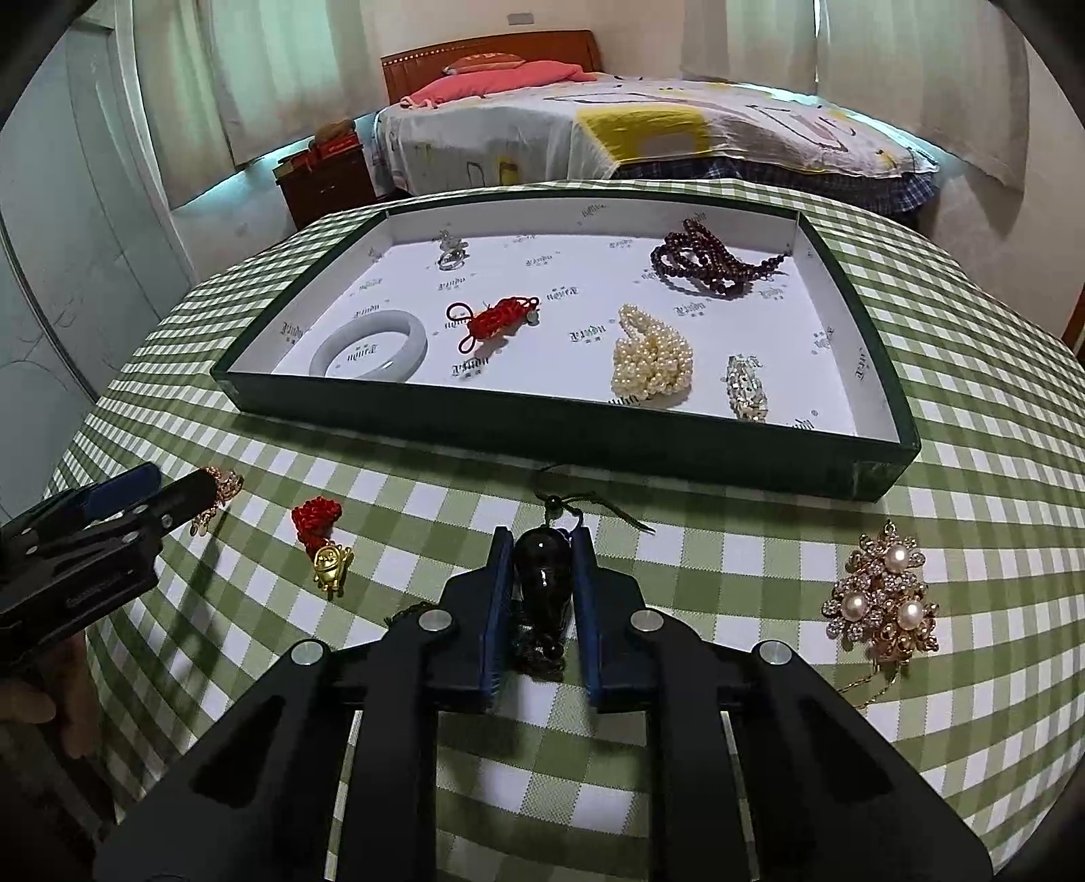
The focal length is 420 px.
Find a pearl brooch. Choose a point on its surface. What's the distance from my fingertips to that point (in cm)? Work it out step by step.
Where the fingertips would meet: pixel (546, 552), depth ≈ 12.9 cm
Pearl brooch: pixel (653, 362), depth ≈ 16.2 cm
Forward = object depth - fingertip depth = 16.2 - 12.9 = 3.3 cm
Right of the fingertips ≈ 4.3 cm
Down from the fingertips ≈ -6.6 cm
Straight-line distance = √(forward² + right² + down²) = √(3.3² + 4.3² + (-6.6)²) = 8.5 cm
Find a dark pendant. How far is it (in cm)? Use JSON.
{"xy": [544, 552], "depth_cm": 10.9}
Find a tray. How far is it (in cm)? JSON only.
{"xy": [841, 368], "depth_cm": 16.3}
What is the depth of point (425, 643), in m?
0.068
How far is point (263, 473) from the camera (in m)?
0.173
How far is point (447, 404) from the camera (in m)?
0.142
